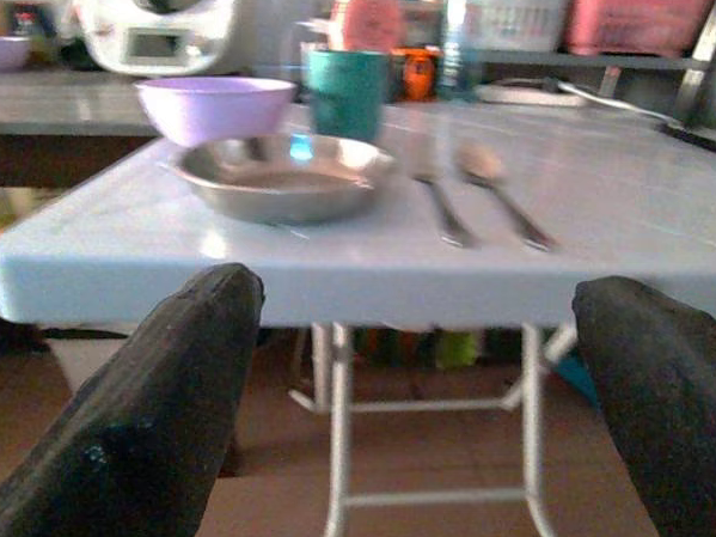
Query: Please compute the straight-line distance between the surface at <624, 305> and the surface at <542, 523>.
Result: 35.6 inches.
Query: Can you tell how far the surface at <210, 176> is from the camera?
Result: 14.5 inches.
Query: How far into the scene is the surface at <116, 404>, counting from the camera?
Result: 2.3 inches.
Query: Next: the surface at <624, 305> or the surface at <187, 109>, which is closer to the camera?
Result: The surface at <624, 305>.
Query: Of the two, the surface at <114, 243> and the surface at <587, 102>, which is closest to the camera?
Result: The surface at <114, 243>.
